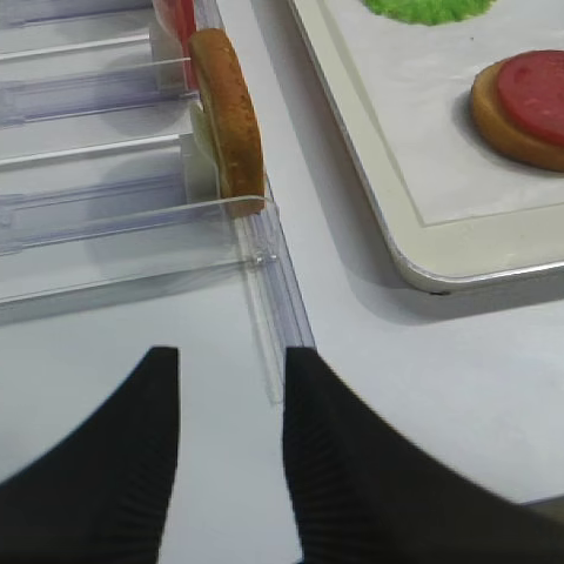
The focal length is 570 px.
<question>What left-right and up-down translation of the end effector aligns it with the red tomato slice located at (551, 91), leaving depth alone? Answer in a sentence.</question>
<answer>It needs 20.0cm right and 3.3cm up.</answer>
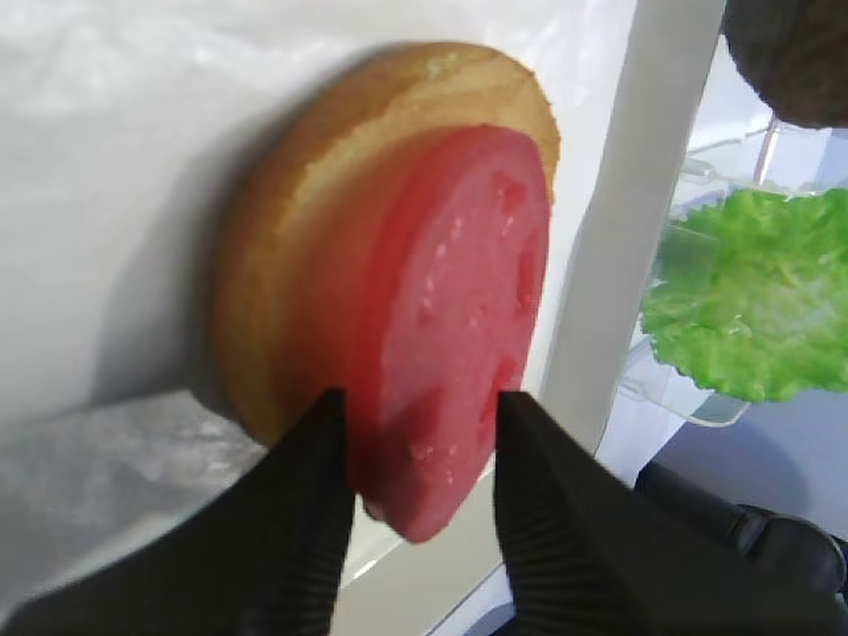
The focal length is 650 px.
<question>What left-right and up-down translation of the end effector aligns it with the red tomato slice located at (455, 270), leaving depth alone? Answer in a sentence.</question>
<answer>It needs 0.4cm right and 3.1cm up.</answer>
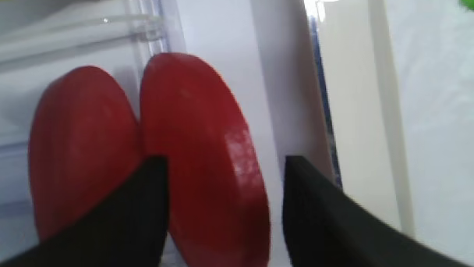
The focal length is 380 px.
<question>What left-right and up-down translation of the end effector aligns it with the red tomato slice located at (194, 124), leaving depth alone? Answer in a sentence.</question>
<answer>It needs 1.0cm left and 2.2cm up.</answer>
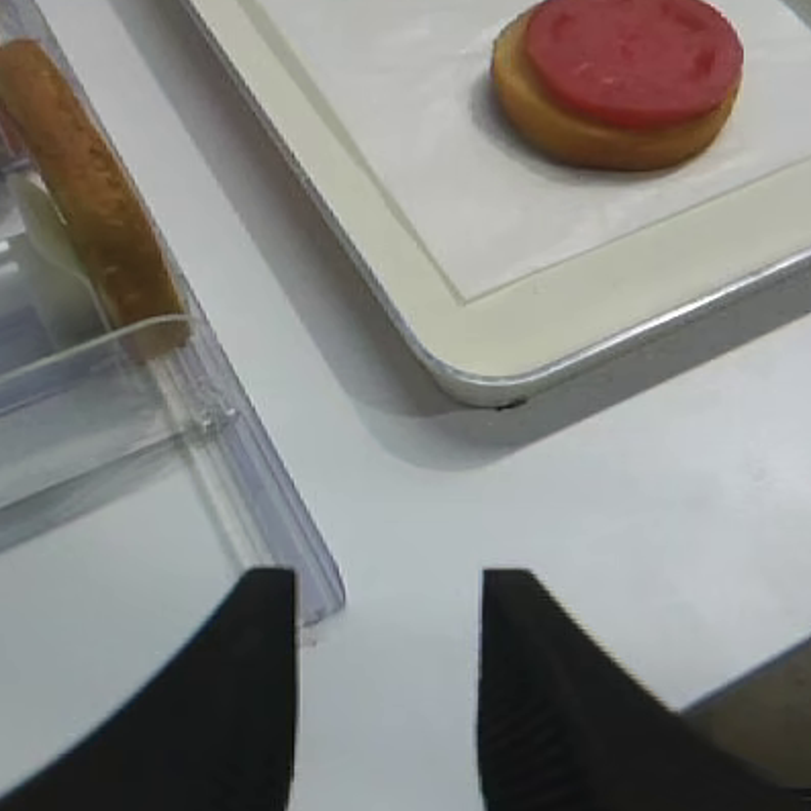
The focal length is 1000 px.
<question>What left-right and up-down translation of the end effector aligns it with the red tomato slice located at (632, 52), leaving depth alone? Answer in a sentence.</question>
<answer>It needs 9.5cm right and 5.7cm up.</answer>
